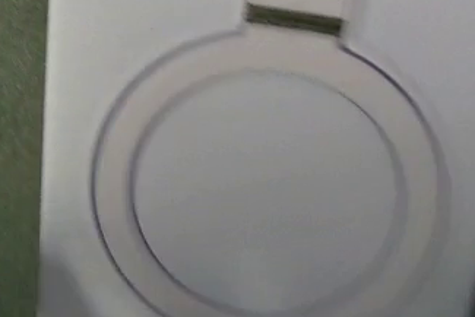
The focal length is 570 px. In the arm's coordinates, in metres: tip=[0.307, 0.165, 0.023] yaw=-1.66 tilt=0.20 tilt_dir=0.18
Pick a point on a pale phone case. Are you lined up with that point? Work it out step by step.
Pale phone case: at (317, 40)
Where the gripper would land: (257, 271)
Error right in the picture ≈ 0.010 m
Error up in the picture ≈ 0.042 m
Picture right, in the arm's axes = (cos(yaw), sin(yaw)) = (cos(-1.66), sin(-1.66)) = (-0.089, -0.996)
Picture up, in the arm's axes = (-sin(yaw), cos(yaw)) = (0.996, -0.089)
Move = error right × picture right + error up × picture up = 0.010 × (-0.089, -0.996) + 0.042 × (0.996, -0.089) = (0.041, -0.014) m
Target = tip + move = (0.307, 0.165) + (0.041, -0.014) = (0.348, 0.151) m
Length of the move = √(0.041² + (-0.014)²) = 0.043 m
Lined up (within 0.02 m)? 0.043 ≥ 0.02, so no
